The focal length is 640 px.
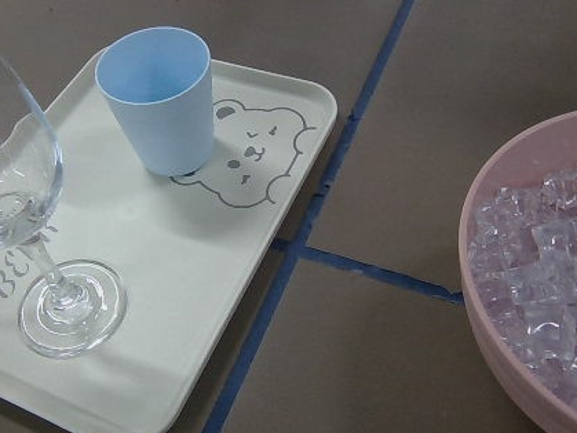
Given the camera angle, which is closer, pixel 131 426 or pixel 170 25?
pixel 131 426

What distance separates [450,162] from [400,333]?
0.472ft

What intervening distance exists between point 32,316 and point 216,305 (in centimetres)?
12.0

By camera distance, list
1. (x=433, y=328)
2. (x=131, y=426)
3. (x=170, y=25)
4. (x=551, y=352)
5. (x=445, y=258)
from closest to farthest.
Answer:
(x=551, y=352)
(x=131, y=426)
(x=433, y=328)
(x=445, y=258)
(x=170, y=25)

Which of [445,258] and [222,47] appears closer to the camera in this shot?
[445,258]

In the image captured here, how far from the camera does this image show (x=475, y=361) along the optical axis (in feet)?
1.231

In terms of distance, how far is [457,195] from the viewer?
45.0 cm

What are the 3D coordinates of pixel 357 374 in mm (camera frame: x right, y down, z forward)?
(40, 92, 374)

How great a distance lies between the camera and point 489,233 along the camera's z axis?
0.339 metres

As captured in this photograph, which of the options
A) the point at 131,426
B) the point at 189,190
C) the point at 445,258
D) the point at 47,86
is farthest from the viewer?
the point at 47,86

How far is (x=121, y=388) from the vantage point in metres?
0.375

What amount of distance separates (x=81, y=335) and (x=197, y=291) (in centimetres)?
7.8

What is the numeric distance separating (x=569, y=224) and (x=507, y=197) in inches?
1.47

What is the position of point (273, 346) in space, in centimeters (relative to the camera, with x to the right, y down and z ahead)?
(-0.9, 7.9, 38.8)

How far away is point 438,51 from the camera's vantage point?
540mm

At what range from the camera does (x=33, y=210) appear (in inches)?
11.77

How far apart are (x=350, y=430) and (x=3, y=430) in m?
0.202

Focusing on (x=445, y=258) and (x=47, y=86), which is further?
(x=47, y=86)

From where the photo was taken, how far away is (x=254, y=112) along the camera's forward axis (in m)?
0.509

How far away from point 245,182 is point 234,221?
0.036m

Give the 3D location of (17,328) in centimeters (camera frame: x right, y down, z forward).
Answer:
(-17.5, 7.2, 40.3)

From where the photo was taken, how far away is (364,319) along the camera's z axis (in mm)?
396

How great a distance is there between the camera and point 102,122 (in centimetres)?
51.3
